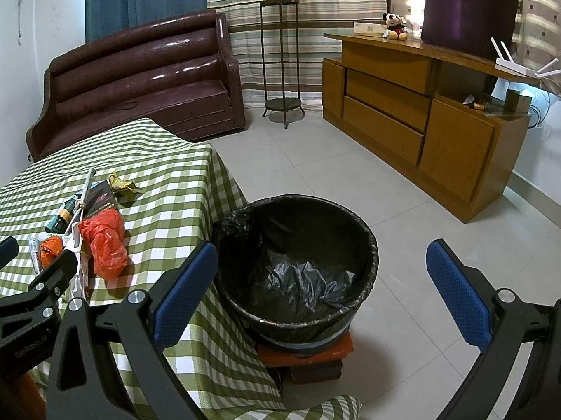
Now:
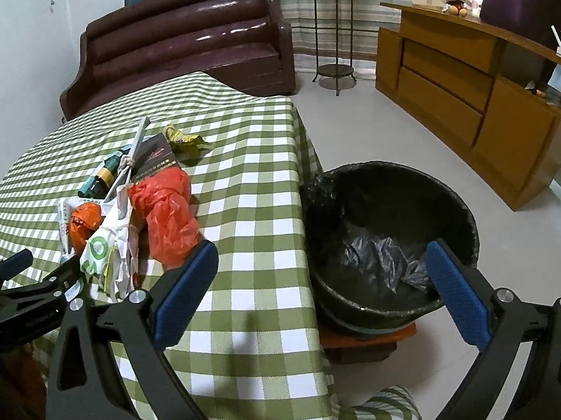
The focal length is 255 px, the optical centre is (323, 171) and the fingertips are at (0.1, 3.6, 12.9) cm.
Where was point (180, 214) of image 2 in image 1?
[112, 242]
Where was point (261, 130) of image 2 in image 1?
[180, 175]
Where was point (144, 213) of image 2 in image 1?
[89, 242]
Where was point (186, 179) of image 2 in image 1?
[119, 217]
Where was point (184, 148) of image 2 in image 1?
[123, 192]
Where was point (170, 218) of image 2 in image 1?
[104, 245]
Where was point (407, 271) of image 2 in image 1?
[325, 291]
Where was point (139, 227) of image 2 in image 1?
[89, 254]
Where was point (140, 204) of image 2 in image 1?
[86, 236]
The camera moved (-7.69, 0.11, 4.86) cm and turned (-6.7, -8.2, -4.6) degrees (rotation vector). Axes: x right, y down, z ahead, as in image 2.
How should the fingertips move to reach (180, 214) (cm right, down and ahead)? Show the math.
Same point in image 1: (112, 242)
Lens distortion: too large to triangulate
Estimated depth ≈ 14.4 cm
Right of the camera ≈ -9.3 cm
Down from the camera ≈ 2.8 cm
From the fingertips = (right, down, depth) − fingertips = (-9.3, 2.8, 14.4) − (0.1, 3.6, 12.9) = (-9.4, -0.8, 1.5) cm
Would the fingertips close on that exact spot? no
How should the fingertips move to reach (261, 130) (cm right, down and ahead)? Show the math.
Same point in image 1: (180, 175)
Lens distortion: too large to triangulate
Estimated depth ≈ 28.2 cm
Right of the camera ≈ -7.1 cm
Down from the camera ≈ -4.7 cm
From the fingertips = (right, down, depth) − fingertips = (-7.1, -4.7, 28.2) − (0.1, 3.6, 12.9) = (-7.2, -8.3, 15.3) cm
Would the fingertips close on that exact spot? no
